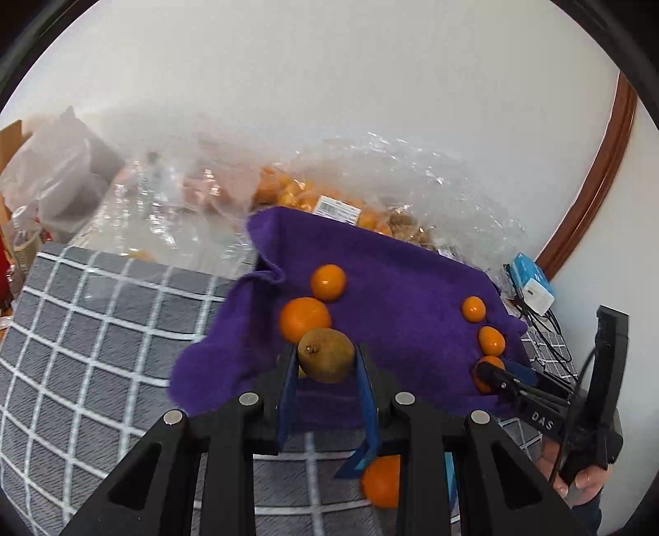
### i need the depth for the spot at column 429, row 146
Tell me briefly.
35.9 cm.

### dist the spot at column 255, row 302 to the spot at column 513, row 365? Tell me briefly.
approx 28.1 cm

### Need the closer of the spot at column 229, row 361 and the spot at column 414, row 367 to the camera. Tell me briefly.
The spot at column 229, row 361 is in front.

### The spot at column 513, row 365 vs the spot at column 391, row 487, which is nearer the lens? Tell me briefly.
The spot at column 391, row 487 is closer to the camera.

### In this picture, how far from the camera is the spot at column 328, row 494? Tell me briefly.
12.2 cm, roughly.

